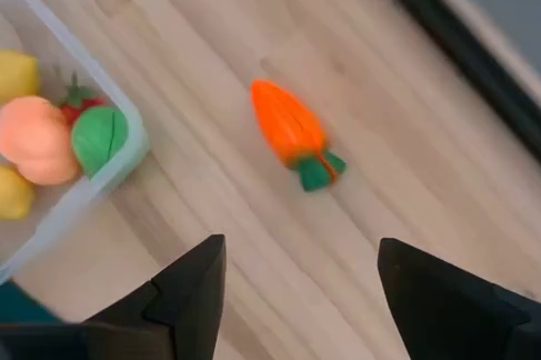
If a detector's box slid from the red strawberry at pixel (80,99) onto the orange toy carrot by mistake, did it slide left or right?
right
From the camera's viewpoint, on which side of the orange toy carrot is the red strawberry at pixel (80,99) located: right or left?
left
